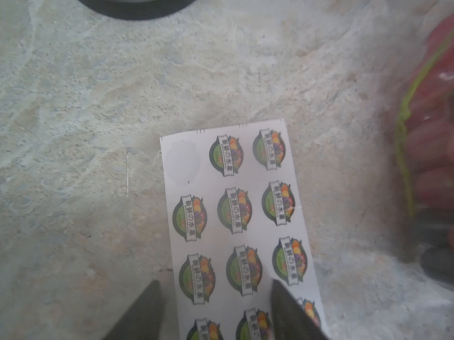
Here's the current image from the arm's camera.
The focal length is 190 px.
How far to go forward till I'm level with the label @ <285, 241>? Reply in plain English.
Around 1.3 centimetres to go.

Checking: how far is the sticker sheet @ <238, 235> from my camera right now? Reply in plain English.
Close to 10.0 centimetres.

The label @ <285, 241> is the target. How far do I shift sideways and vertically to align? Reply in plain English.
3.6 centimetres right and 1.5 centimetres up, roughly.

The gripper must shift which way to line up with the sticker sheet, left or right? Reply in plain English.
Confirmed: right.

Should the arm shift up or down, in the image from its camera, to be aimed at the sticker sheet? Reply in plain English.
It has to go up to point at the sticker sheet.

